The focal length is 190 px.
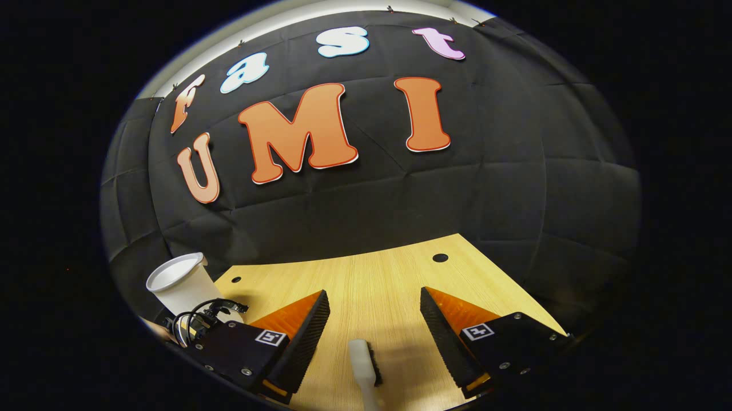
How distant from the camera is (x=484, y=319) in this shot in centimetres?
7.8

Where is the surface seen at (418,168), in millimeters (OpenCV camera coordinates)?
(156, -141, 522)

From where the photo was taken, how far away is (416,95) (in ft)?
1.419

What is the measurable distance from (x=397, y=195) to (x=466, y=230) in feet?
1.092

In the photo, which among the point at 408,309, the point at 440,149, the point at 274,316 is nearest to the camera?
the point at 274,316

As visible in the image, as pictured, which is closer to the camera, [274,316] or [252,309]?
[274,316]

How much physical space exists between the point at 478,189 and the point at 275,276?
81.3cm

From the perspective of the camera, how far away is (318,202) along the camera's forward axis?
0.547 metres

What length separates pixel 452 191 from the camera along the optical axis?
22.02 inches

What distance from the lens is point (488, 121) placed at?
0.468 meters

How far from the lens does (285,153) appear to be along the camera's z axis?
470mm

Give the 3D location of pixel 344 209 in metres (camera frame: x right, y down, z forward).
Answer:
(-0.069, -0.001, 0.563)

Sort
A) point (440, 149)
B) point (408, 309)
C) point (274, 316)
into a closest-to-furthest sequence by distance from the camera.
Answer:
point (274, 316), point (408, 309), point (440, 149)

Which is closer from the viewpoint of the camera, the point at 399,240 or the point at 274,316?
the point at 274,316

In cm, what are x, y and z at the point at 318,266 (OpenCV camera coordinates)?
(-17.2, 23.0, 60.9)

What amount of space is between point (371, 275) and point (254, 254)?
1.579 ft

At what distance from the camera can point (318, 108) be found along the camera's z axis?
0.427m

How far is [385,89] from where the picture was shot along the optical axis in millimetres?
425

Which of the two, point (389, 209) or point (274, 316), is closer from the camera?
point (274, 316)

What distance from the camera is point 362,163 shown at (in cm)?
50.7

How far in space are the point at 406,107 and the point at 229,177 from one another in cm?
62.9

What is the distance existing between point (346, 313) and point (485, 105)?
0.855 metres

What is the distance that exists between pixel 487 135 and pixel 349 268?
27.75 inches
